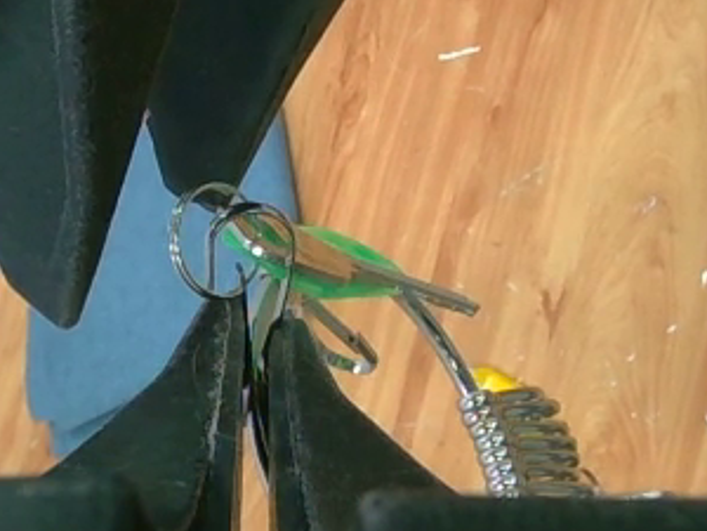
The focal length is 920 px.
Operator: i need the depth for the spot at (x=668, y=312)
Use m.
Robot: approx. 0.416 m
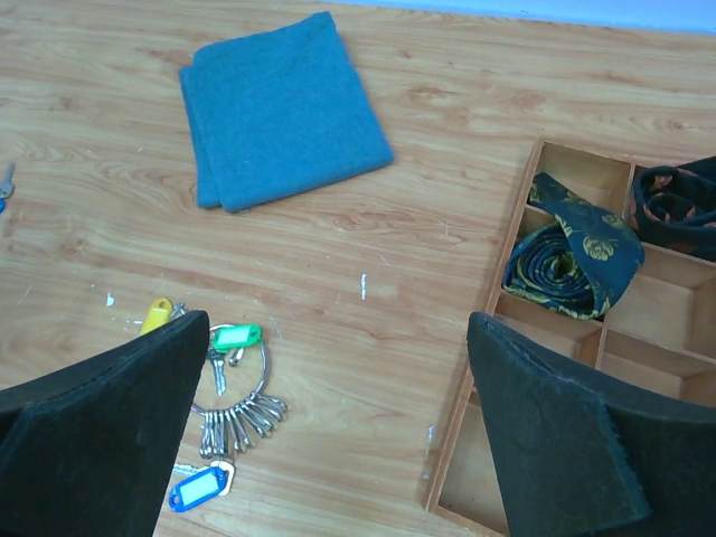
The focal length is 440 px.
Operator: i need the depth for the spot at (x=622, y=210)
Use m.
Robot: approx. 0.380 m
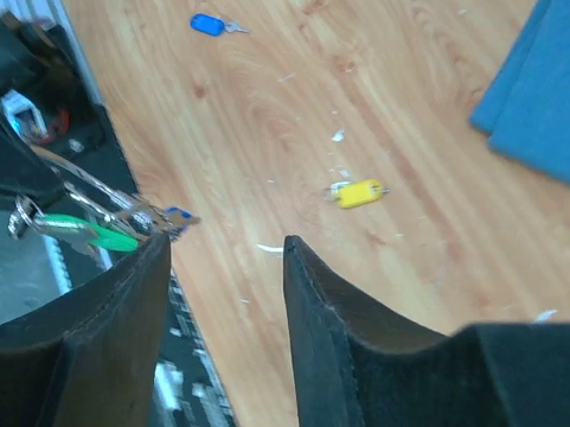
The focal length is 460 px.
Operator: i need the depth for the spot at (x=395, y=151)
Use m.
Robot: approx. 0.486 m
